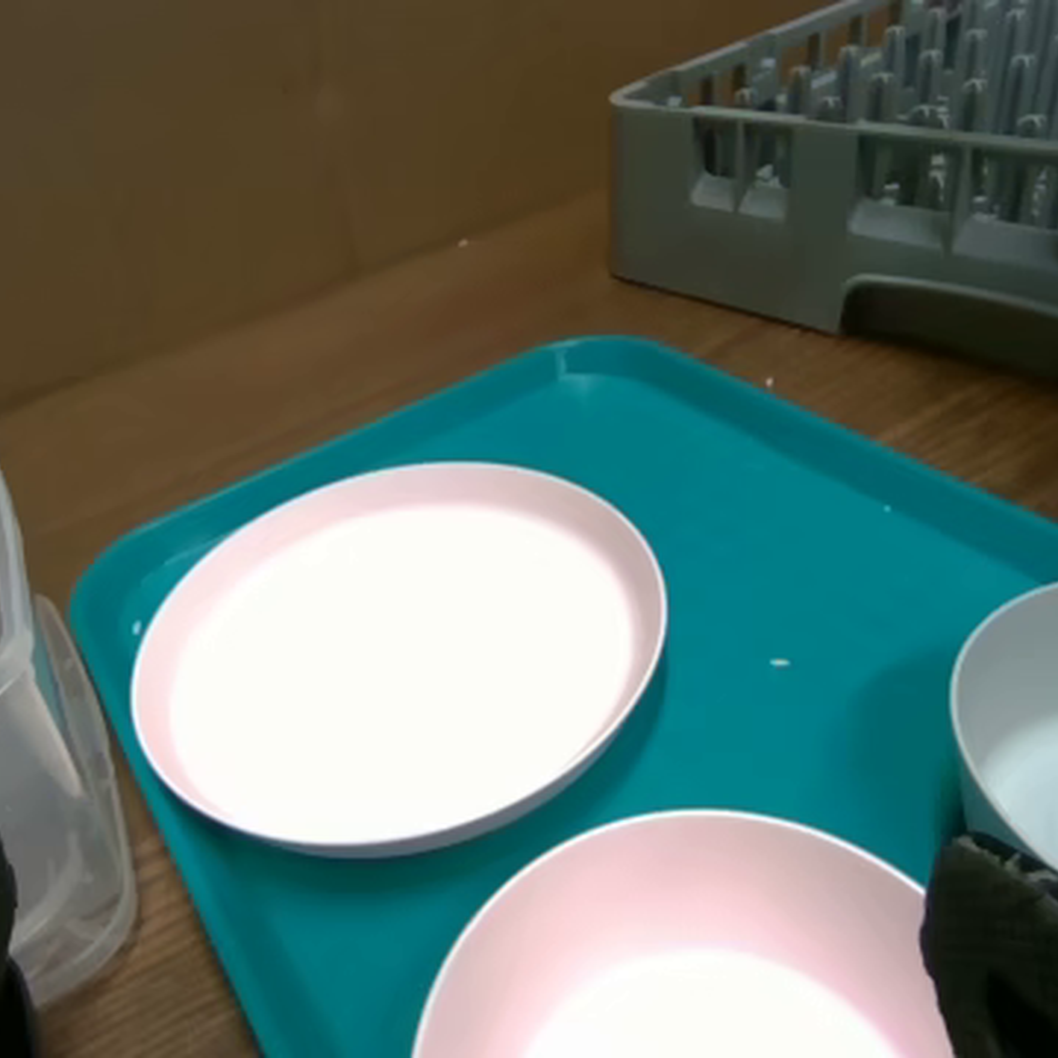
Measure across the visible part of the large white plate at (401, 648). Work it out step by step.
Actual span ≈ 18.3 cm
Edges: (135, 726), (663, 594)
Span in the image = √((663 − 135)² + (726 − 594)²) = 544 px
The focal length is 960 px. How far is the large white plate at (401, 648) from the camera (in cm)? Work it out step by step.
Distance from the camera = focal length × actual span / span in the image = 960 × 18.3 / 544 = 32.3 cm
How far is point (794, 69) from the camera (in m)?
0.64
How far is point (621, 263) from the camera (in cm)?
58.7
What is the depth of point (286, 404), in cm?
52.6
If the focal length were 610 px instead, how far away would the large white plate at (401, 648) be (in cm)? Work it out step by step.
Distance from the camera = focal length × actual span / span in the image = 610 × 18.3 / 544 = 20.5 cm
